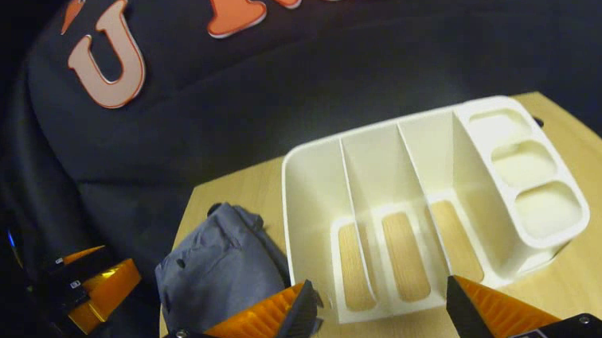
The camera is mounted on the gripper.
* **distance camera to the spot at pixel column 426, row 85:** 19.4 inches
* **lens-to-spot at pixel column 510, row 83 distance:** 17.5 inches
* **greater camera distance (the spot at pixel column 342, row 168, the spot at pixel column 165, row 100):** the spot at pixel column 165, row 100
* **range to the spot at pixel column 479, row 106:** 10.7 inches
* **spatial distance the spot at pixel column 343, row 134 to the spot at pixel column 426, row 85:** 12.1 inches
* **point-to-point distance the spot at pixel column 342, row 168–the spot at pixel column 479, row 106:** 8.8 inches
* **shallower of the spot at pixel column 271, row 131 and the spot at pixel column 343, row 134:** the spot at pixel column 343, row 134
